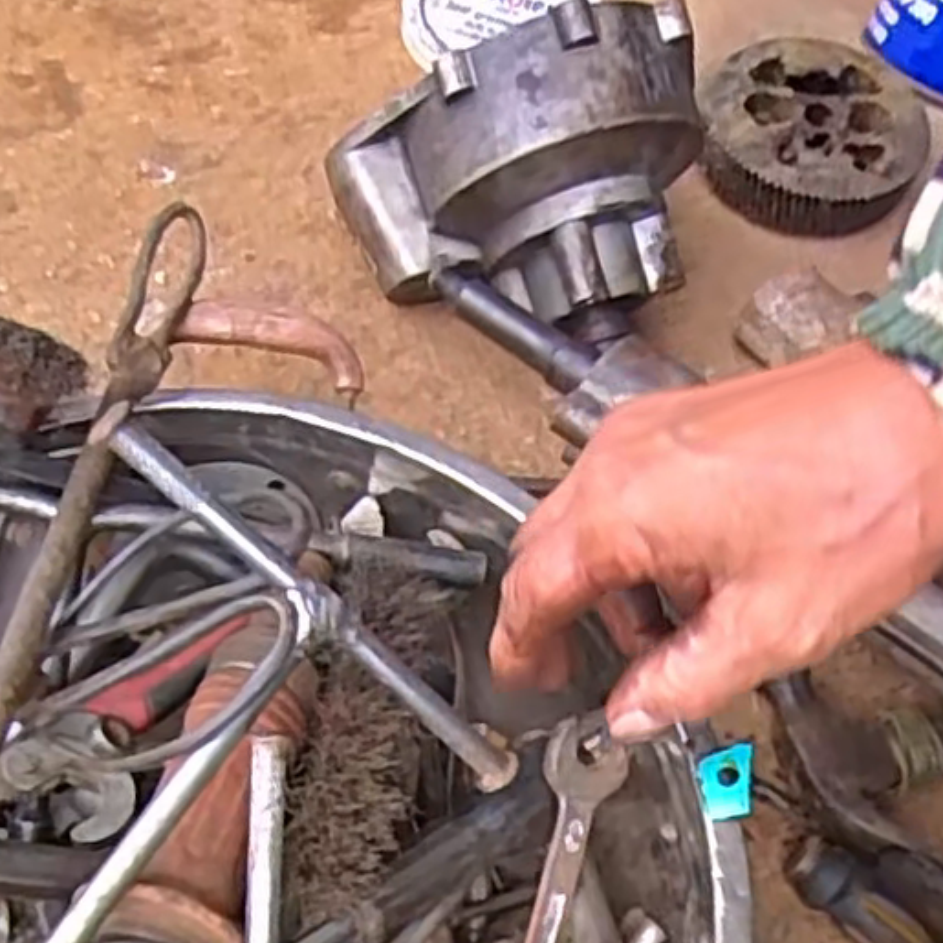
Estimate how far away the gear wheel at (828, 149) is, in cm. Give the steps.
Edge pixels: (704, 137), (931, 137)
Physical span ≈ 13.1 cm
Span in the image = 931 - 704 = 227 px
Focal length ≈ 1150 px
Depth = focal length × physical span / span in the image = 1150 × 13.1 / 227 = 66.4 cm
